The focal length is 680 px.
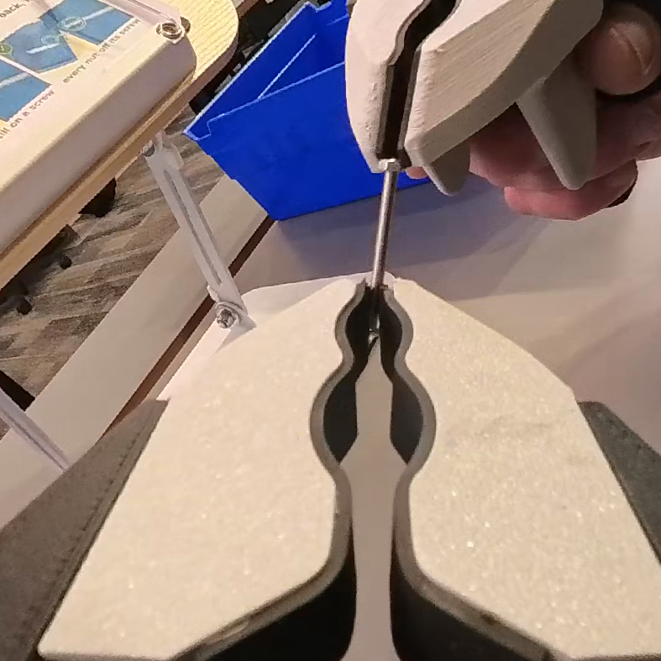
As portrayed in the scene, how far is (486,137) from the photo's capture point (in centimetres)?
21.1

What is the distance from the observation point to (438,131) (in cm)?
13.5

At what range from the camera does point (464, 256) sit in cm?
38.3

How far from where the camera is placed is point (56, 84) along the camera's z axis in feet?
1.071

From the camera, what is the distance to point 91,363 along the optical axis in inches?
23.38

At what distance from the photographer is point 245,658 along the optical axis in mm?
65

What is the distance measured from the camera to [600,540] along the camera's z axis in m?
0.072
